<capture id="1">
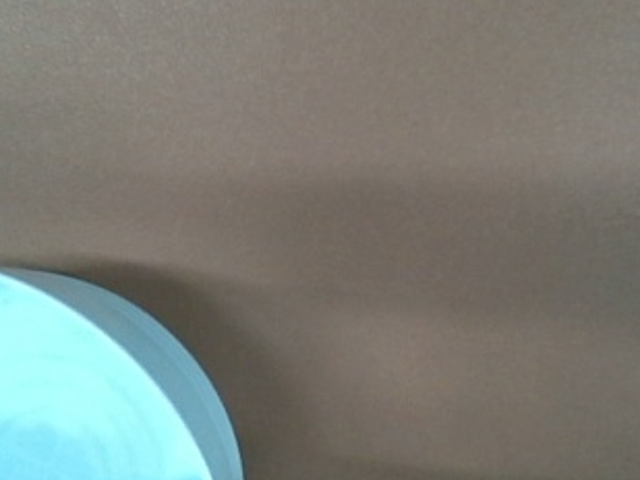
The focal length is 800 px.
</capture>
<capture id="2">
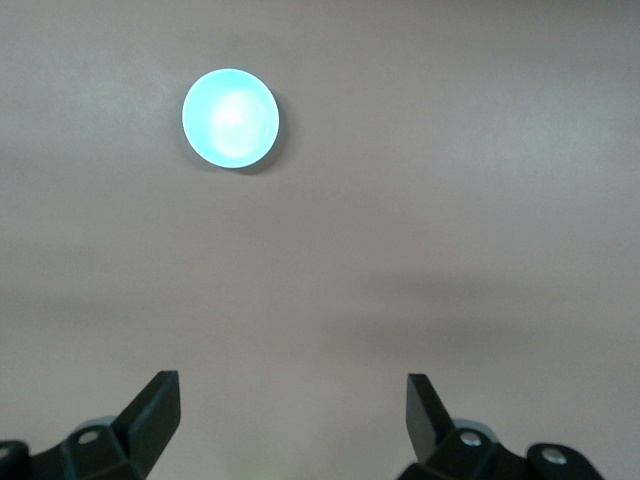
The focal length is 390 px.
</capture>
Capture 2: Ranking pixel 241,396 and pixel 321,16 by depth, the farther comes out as pixel 241,396.
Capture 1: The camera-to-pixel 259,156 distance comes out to 18.6 centimetres.
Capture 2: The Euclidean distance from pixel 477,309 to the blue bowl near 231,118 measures 45.5 centimetres.
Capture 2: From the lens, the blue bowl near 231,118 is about 51.8 centimetres away.
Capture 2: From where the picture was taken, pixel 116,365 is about 57.3 centimetres away.
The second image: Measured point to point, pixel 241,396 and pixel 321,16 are 55.7 centimetres apart.
